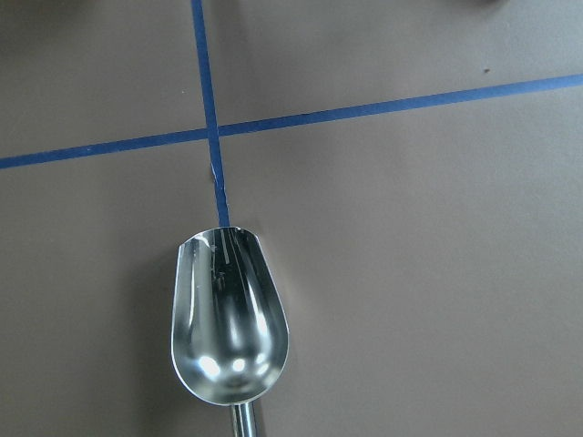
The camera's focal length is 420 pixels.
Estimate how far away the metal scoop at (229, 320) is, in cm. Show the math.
True span ~ 14.8 cm
Edge pixels: (229, 227), (229, 405)
Apparent span = 405 - 227 = 178 px
Distance from the camera = focal length * true span / apparent span = 420 * 14.8 / 178 = 34.9 cm
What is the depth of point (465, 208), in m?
0.383
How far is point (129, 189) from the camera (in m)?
0.393
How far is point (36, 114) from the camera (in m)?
0.398
